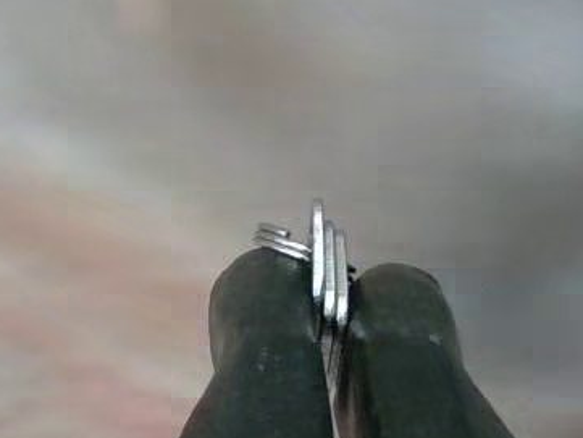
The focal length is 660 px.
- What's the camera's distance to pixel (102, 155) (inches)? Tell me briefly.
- Close to 6.5 inches.
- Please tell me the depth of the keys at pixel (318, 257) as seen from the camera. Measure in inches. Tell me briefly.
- 3.7 inches, roughly.
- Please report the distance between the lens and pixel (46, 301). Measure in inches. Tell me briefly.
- Somewhere near 9.2 inches.
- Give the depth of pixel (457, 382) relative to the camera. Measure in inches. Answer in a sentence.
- It's roughly 2.6 inches from the lens.
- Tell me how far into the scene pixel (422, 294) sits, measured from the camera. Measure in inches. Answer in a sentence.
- The depth is 3.3 inches.
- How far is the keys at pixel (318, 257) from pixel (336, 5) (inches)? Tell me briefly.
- About 1.8 inches, straight-line.
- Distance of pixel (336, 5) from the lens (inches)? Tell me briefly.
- Maybe 4.5 inches.
